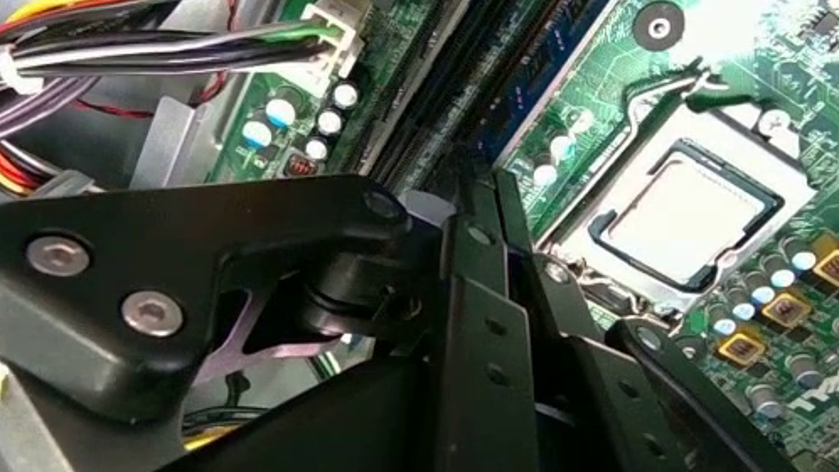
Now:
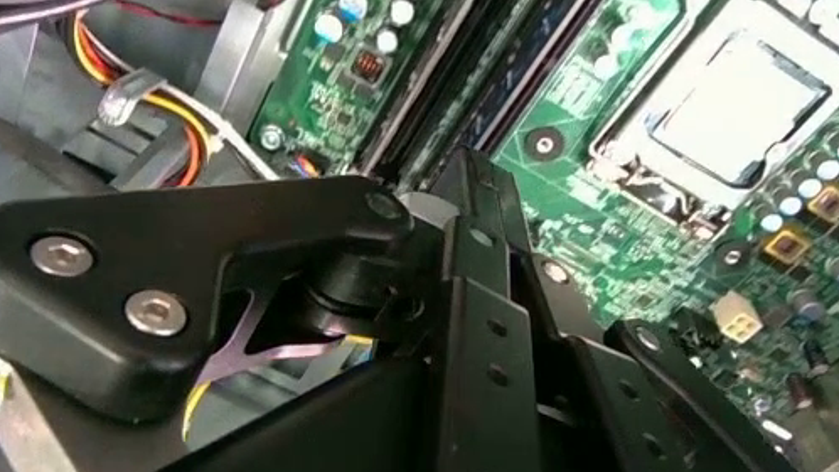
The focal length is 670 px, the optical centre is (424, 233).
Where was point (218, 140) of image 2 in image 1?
hidden
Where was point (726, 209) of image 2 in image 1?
[678, 311]
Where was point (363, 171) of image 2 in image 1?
hidden
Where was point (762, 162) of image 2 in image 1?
[714, 267]
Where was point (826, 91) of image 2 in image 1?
[778, 201]
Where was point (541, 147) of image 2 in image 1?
hidden
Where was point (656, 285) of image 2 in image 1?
hidden
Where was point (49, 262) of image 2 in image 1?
on the gripper
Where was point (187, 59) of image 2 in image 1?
[124, 147]
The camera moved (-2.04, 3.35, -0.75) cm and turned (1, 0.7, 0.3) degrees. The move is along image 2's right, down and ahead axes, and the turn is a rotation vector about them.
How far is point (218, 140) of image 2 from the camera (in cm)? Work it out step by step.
In image 1: hidden, so can't triangulate
Estimated depth: about 19.9 cm
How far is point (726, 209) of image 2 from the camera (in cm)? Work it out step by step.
In image 1: (678, 311)
Lens distortion: small
Corrected for the turn = (678, 311) rotated by (-1, -0.7, -0.3) degrees = (670, 321)
Disparity in y = 321 - 209 = 112 px
Pixels from centre = 321 - 233 = 88 px
Depth = (focal length * move down - pixels from centre * move ahead) / disparity = (670 * 3.35 - 88 * (-0.75)) / 112 = (2244.5 - (-66)) / 112 = 2310.5 / 112 = 20.6 cm
